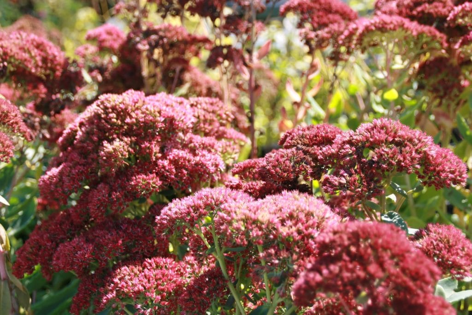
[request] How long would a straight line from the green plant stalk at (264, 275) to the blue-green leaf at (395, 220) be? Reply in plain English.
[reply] A string stretched from the green plant stalk at (264, 275) to the blue-green leaf at (395, 220) would measure 10.2 centimetres.
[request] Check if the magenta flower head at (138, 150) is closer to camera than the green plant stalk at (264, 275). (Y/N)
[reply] N
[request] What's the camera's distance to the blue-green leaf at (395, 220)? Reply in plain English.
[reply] The image puts the blue-green leaf at (395, 220) at a depth of 42.8 centimetres.
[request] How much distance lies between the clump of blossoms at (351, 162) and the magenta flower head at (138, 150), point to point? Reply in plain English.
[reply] Taking depth into account, the clump of blossoms at (351, 162) and the magenta flower head at (138, 150) are 16.3 centimetres apart.
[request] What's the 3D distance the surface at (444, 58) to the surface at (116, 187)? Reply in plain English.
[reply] Measured point to point, the surface at (444, 58) and the surface at (116, 187) are 31.7 centimetres apart.
